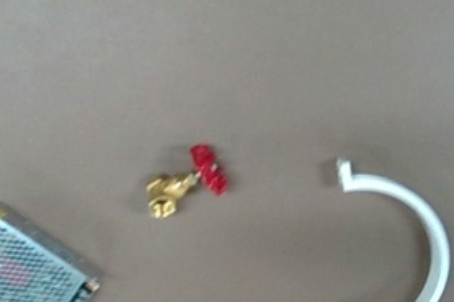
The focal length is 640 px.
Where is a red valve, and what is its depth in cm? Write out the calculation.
Location: (206, 167)
Edge pixels: (198, 146), (220, 193)
Apparent size = sqrt((220 - 198)^2 + (193 - 146)^2) = 52 px
Physical size ≈ 4.7 cm
Distance from the camera = focal length * physical size / apparent size = 640 * 4.7 / 52 = 57.8 cm
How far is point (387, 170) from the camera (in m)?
0.604
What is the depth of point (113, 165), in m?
0.616
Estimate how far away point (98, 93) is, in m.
0.605
